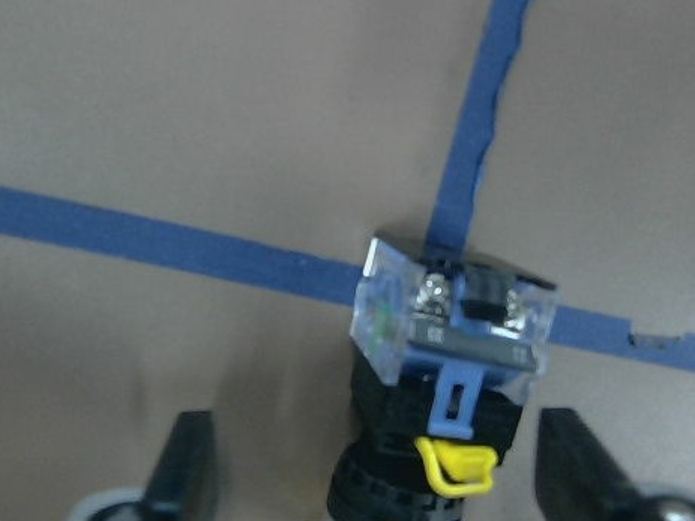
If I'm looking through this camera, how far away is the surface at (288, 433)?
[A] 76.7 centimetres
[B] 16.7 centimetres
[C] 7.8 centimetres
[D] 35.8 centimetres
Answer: [B]
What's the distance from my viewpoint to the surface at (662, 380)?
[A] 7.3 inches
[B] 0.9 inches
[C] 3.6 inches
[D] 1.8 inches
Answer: [A]
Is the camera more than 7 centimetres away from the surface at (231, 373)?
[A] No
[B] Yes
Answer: [B]
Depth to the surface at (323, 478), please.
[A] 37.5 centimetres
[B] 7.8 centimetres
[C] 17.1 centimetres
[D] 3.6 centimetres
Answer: [C]
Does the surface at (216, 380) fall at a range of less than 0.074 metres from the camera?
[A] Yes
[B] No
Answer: [B]
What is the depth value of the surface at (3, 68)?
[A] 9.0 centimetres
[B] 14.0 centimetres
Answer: [B]
